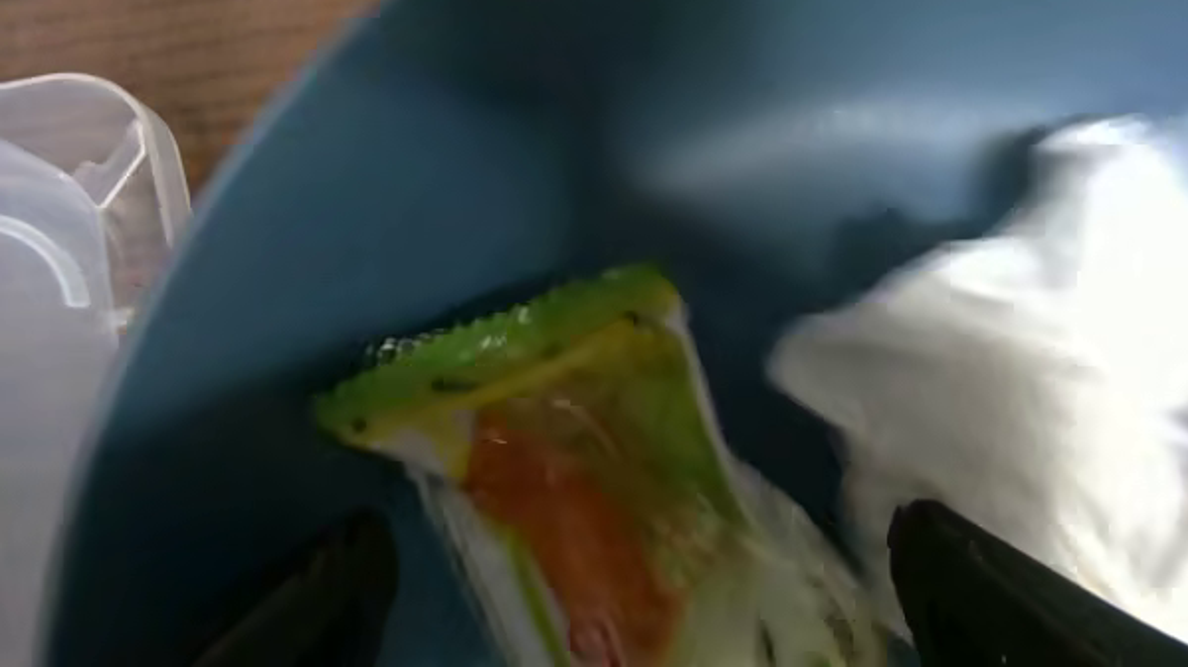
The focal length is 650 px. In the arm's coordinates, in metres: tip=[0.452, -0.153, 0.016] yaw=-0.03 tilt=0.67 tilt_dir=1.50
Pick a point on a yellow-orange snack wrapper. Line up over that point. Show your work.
Yellow-orange snack wrapper: pixel (575, 450)
Going straight down, the gripper lands at: (631, 539)
Gap right in the image: about -0.008 m
Gap up in the image: about 0.014 m
Image right, in the arm's axes = (cos(yaw), sin(yaw)) = (cos(-0.03), sin(-0.03)) = (1.000, -0.030)
Image up, in the arm's axes = (-sin(yaw), cos(yaw)) = (0.030, 1.000)
Move = gap right * image right + gap up * image up = -0.008 * (1.000, -0.030) + 0.014 * (0.030, 1.000) = (-0.008, 0.014) m
Target = tip + move = (0.452, -0.153) + (-0.008, 0.014) = (0.444, -0.139) m
Distance to move = sqrt((-0.008)^2 + 0.014^2) = 0.016 m
Lined up before the move (within 0.02 m)? 0.016 < 0.02, so yes
